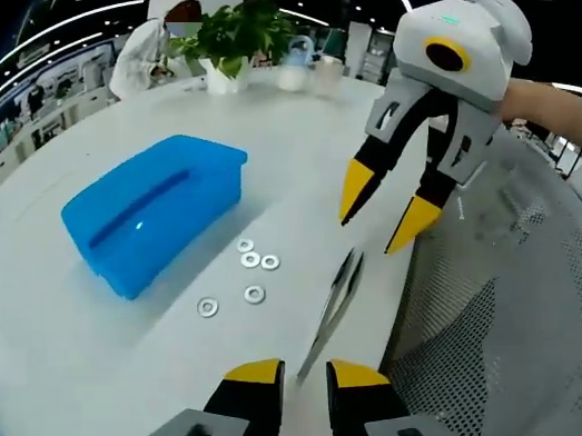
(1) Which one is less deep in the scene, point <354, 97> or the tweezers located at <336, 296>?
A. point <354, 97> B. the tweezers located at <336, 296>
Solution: B
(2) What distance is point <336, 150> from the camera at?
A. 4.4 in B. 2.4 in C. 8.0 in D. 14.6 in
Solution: D
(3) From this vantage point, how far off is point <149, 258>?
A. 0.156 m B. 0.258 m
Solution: A
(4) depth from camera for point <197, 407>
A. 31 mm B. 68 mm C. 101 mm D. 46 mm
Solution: C
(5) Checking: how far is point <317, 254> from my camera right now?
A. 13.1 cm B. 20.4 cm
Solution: B
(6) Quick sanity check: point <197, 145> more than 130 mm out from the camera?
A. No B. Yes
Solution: B
